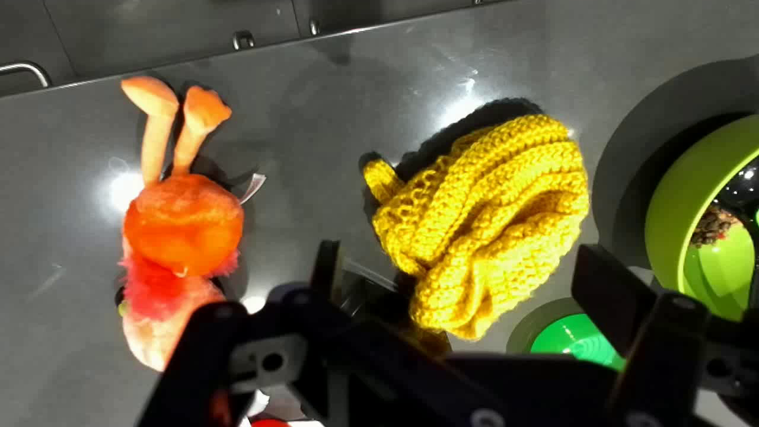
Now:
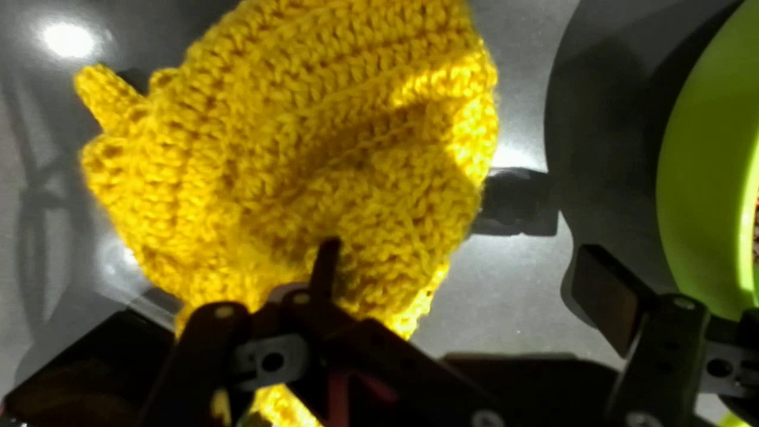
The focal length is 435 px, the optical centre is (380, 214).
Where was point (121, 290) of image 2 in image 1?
[362, 271]
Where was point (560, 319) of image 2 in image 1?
hidden
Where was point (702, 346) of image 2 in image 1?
on the gripper
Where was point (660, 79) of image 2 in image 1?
[651, 163]
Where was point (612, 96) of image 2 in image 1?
[628, 171]
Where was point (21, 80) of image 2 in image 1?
[326, 165]
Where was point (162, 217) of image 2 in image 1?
[427, 244]
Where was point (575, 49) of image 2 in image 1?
[613, 149]
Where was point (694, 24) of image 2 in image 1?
[670, 138]
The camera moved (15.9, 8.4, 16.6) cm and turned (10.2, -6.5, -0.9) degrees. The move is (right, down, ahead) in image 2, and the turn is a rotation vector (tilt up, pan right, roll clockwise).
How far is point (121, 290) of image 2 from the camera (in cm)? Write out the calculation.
Same point in image 1: (362, 271)
Lens distortion: small
Without the rotation = (362, 271) rotated by (-10.2, 6.5, 0.9) degrees = (410, 353)
Parallax in x = 410 - 121 = 289 px
Pixels from centre = 410 - 380 = 30 px
Depth = (focal length × move right - pixels from centre × move ahead) / parallax = (435 × 15.9 - 30 × 16.6) / 289 = (6916.5 - 498) / 289 = 6418.5 / 289 = 22.2 cm
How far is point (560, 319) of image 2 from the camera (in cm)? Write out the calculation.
Same point in image 1: hidden, so can't triangulate
Depth ≈ 21.7 cm
